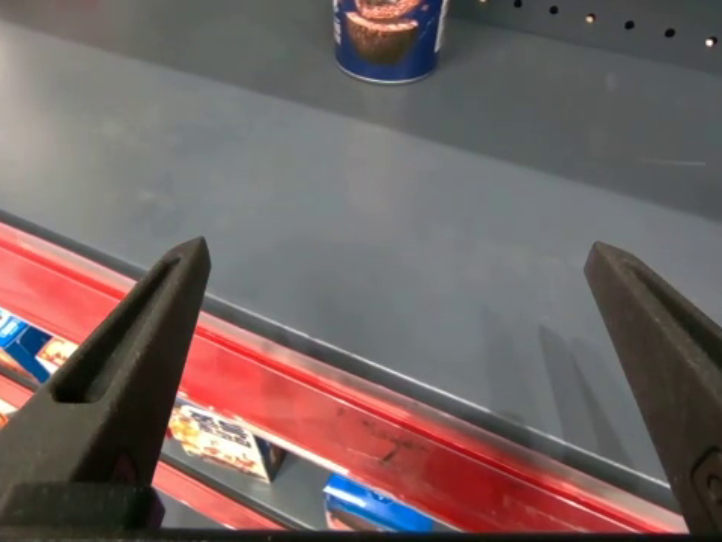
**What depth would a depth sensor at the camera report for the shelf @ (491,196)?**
Around 216 mm

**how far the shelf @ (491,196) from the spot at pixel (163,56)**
Around 211 mm

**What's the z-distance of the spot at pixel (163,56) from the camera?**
Around 290 mm

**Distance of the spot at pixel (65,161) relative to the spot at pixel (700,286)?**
Around 279 mm

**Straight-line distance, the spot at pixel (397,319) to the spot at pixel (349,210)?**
Around 59 mm

